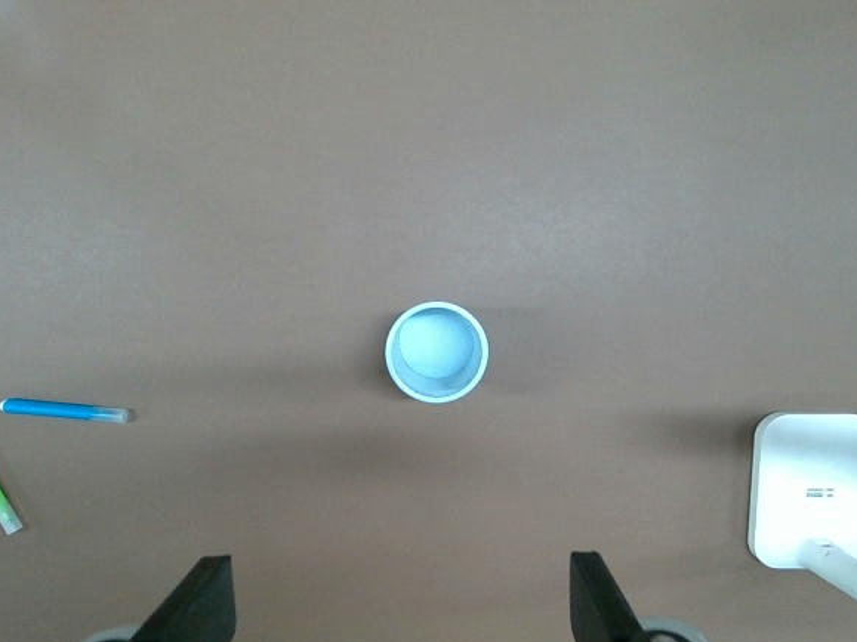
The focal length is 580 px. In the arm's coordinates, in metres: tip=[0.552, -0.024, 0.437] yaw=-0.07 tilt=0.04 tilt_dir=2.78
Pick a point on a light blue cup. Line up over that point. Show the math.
Light blue cup: at (438, 346)
Spot straight below the gripper: (442, 371)
Error right in the picture ~ -0.004 m
Error up in the picture ~ 0.026 m
Picture right, in the arm's axes = (cos(yaw), sin(yaw)) = (cos(-0.07), sin(-0.07)) = (0.998, -0.070)
Picture up, in the arm's axes = (-sin(yaw), cos(yaw)) = (0.070, 0.998)
Move = error right * picture right + error up * picture up = -0.004 * (0.998, -0.070) + 0.026 * (0.070, 0.998) = (-0.002, 0.026) m
Goal = tip + move = (0.552, -0.024) + (-0.002, 0.026) = (0.550, 0.002) m
Length of the move = sqrt((-0.002)**2 + 0.026**2) = 0.026 m
Already lined up (within 0.02 m)? 0.026 >= 0.02, so no
